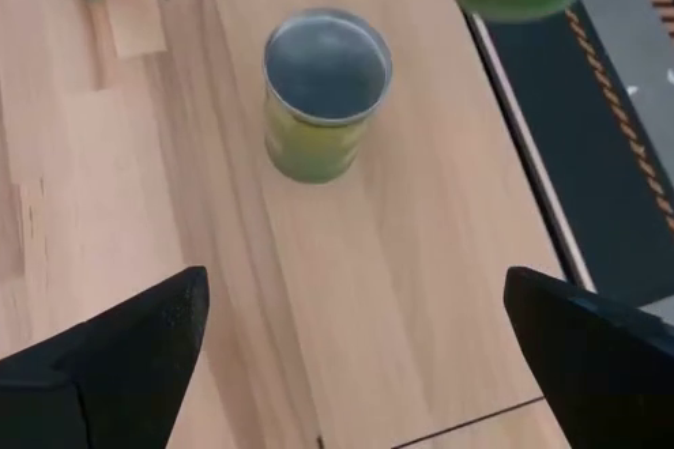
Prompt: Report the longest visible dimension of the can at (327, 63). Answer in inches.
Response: Maybe 4.3 in.

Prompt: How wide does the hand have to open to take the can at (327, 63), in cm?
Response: It's about 6.2 cm across.

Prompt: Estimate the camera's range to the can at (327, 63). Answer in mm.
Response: The camera is 235 mm from the can at (327, 63).

